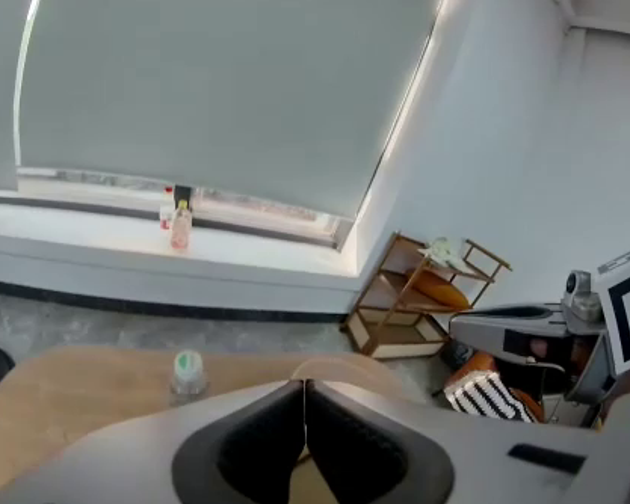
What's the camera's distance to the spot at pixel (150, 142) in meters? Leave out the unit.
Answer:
0.87
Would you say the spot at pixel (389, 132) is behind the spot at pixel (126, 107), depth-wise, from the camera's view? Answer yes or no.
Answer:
yes
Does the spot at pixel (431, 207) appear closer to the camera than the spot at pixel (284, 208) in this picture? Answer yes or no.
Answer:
yes
